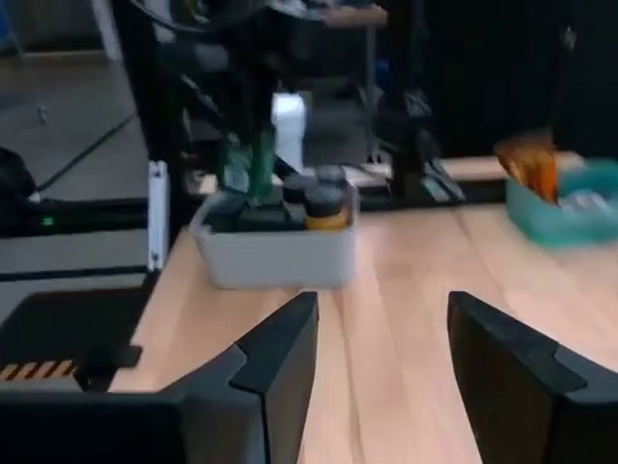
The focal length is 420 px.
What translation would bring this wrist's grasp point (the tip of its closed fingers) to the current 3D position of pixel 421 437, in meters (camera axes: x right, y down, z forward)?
(0.073, 0.150, 0.225)

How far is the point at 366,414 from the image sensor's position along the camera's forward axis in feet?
1.17

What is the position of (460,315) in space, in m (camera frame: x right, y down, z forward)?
(0.034, 0.018, 0.090)

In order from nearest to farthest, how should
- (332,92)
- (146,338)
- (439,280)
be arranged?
(146,338), (439,280), (332,92)

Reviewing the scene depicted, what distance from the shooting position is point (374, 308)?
46.9cm

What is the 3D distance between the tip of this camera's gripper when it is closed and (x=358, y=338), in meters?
0.34

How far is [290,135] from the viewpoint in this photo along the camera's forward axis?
2065 millimetres

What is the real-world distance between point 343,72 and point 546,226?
302.7cm

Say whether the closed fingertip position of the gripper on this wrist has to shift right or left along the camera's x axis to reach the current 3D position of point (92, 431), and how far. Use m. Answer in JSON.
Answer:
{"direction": "left", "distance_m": 0.038}

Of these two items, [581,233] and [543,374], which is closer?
[543,374]

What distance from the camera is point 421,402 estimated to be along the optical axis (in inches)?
14.20

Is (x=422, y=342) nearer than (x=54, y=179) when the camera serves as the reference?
Yes

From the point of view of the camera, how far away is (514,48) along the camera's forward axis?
1.19 m

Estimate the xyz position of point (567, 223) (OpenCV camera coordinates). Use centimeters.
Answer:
(34.4, -1.1, 52.5)

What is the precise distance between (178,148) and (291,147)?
1530 millimetres

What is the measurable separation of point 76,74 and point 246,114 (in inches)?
241.08

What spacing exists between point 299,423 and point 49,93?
226.65 inches

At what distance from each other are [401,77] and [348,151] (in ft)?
7.63

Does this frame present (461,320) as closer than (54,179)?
Yes

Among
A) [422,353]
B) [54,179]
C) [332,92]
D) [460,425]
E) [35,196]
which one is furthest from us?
[332,92]

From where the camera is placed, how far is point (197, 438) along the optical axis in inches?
1.57

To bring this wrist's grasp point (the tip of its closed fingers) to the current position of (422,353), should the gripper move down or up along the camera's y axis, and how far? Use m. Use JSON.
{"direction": "down", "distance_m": 0.103}

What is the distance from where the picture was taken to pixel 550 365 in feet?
0.20

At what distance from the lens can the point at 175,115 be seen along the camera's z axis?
1.904ft

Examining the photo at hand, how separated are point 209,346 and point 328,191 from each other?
0.21 meters

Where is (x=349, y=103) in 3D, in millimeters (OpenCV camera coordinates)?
(310, -962, 3111)

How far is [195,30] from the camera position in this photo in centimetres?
38.4
